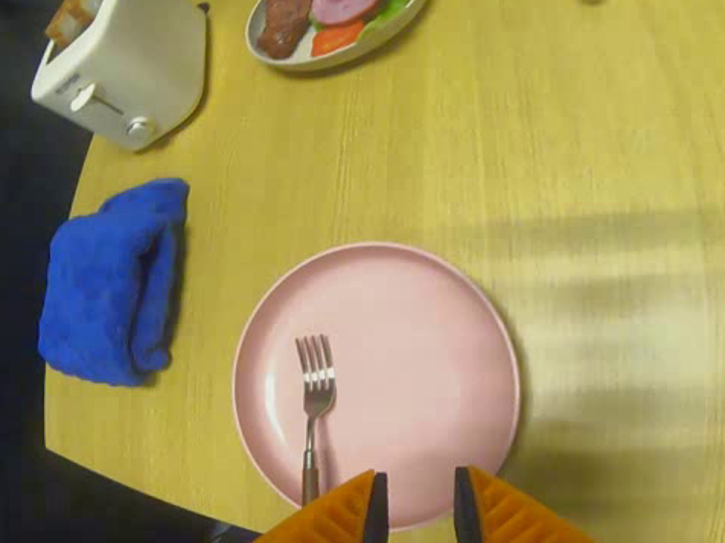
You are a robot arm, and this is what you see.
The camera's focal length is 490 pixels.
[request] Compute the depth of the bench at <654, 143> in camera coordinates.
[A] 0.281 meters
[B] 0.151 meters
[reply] A
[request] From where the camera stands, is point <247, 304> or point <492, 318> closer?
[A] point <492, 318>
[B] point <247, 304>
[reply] A
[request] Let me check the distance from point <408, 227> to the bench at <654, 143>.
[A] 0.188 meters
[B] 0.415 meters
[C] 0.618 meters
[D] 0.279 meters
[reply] A
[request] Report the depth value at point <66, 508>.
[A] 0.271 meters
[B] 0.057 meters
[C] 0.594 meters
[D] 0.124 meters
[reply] C
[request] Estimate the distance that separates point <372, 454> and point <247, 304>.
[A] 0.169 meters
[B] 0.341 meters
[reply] A
